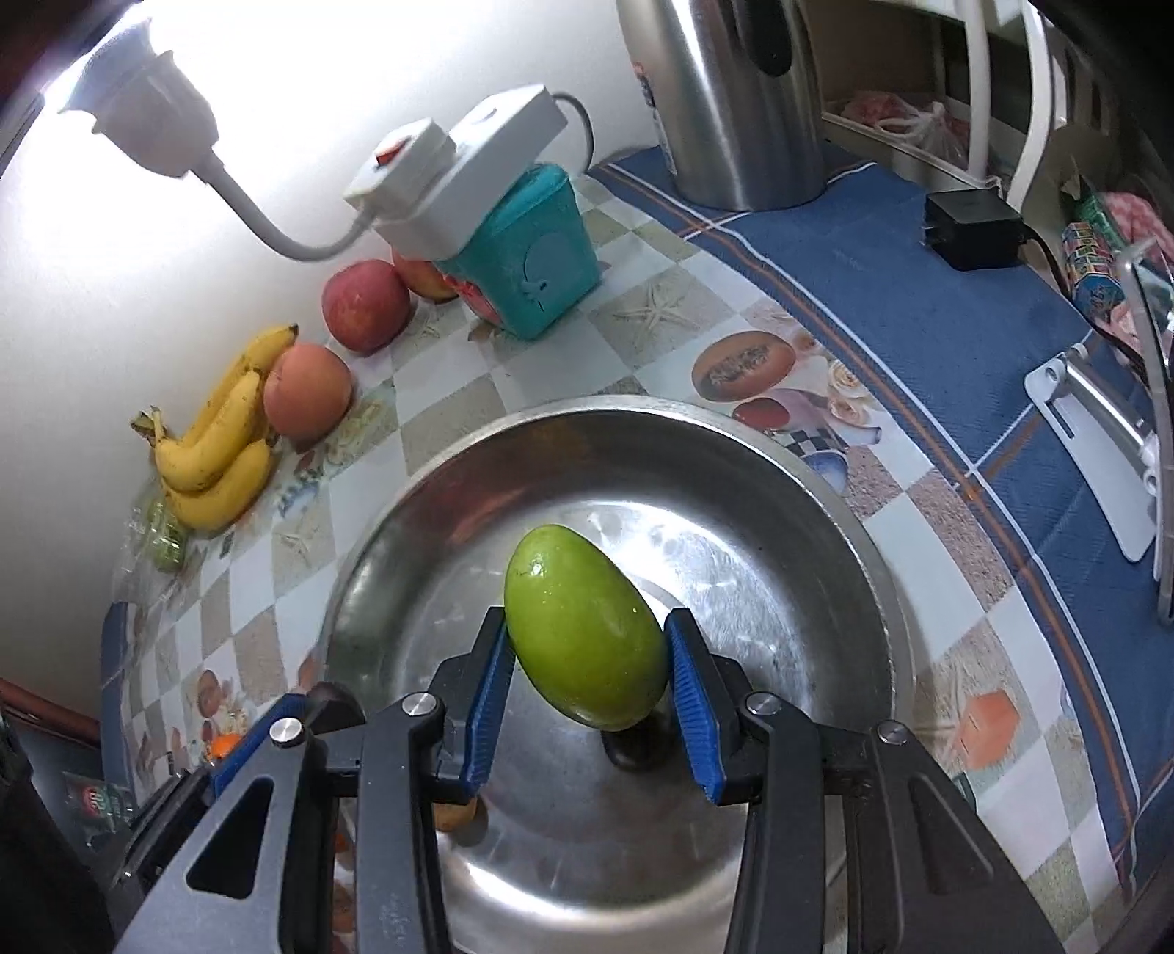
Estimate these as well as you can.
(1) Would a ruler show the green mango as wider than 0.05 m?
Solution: nope
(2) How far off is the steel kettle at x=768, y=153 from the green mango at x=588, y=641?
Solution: ~0.319 m
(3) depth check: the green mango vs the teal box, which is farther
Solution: the teal box
